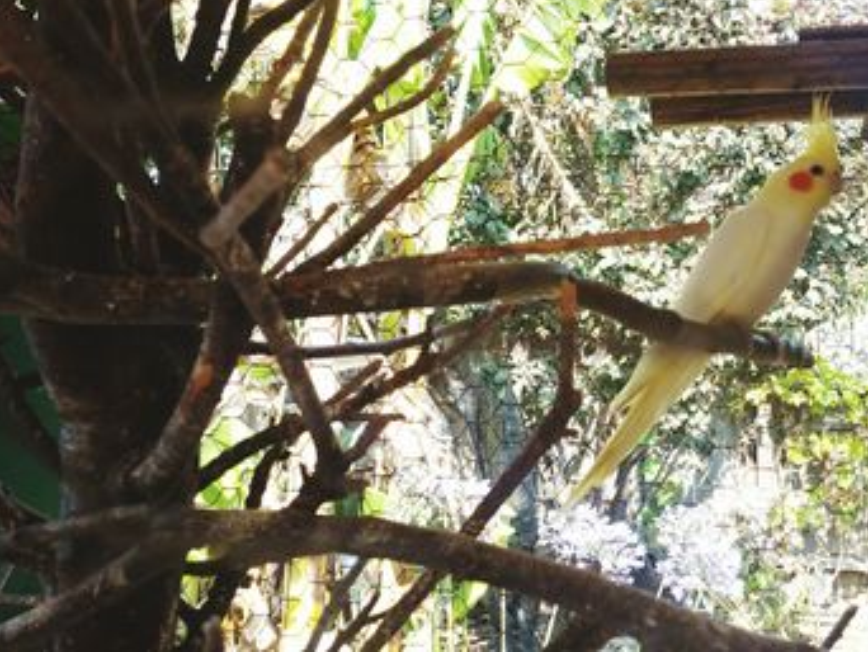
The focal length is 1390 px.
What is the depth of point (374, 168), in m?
1.270
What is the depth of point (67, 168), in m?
0.486
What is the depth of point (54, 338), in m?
0.489
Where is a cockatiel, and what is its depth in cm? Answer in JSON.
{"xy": [729, 285], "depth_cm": 91.0}
